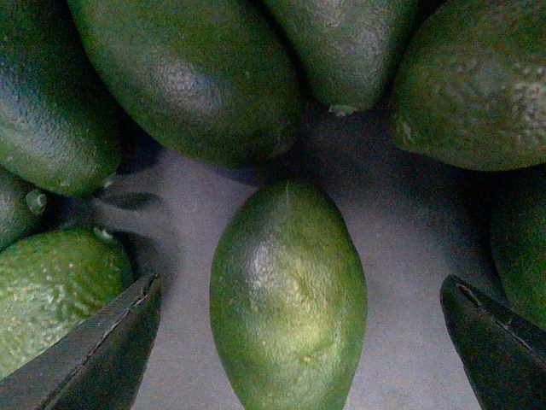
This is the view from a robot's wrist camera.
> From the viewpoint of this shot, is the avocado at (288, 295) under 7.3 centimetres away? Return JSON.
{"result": false}
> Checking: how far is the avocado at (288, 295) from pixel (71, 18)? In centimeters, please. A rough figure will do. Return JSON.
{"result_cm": 13}
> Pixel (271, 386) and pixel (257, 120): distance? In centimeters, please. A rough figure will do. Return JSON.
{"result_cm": 8}
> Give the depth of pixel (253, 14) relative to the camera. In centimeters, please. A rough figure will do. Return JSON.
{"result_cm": 11}
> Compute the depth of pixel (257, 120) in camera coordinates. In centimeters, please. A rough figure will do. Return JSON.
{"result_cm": 11}
